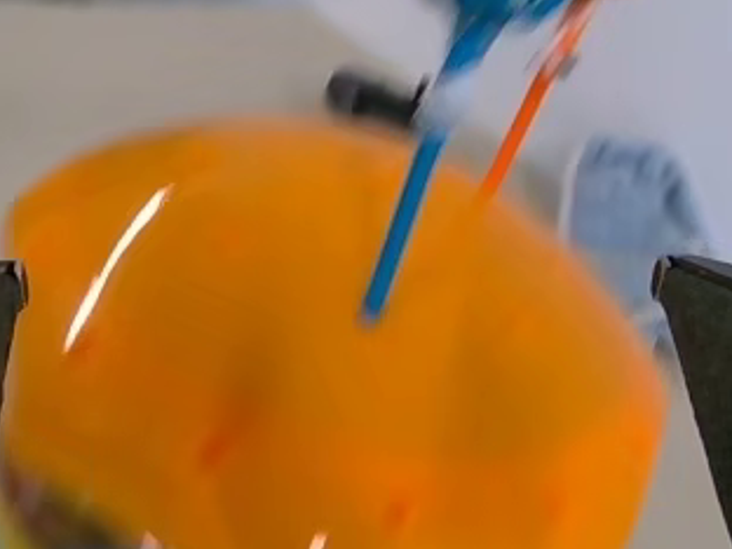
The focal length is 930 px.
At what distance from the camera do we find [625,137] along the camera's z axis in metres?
0.718

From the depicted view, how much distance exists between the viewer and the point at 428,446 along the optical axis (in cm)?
15.9

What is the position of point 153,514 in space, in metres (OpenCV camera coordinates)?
(-0.038, 0.042, 0.163)

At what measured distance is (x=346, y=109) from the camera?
2.300 ft

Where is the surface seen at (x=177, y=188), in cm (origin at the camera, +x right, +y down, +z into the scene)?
(-4.0, -1.8, 19.1)

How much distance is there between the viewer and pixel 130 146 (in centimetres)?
21.4

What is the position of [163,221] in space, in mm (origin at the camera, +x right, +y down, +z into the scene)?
(-41, -11, 183)

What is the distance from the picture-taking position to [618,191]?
68.2 centimetres

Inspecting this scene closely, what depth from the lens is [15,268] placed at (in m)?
0.097

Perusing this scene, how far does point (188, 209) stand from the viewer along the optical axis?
0.186 metres

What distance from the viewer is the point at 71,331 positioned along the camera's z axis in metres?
0.170

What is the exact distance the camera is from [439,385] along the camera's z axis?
0.165 meters
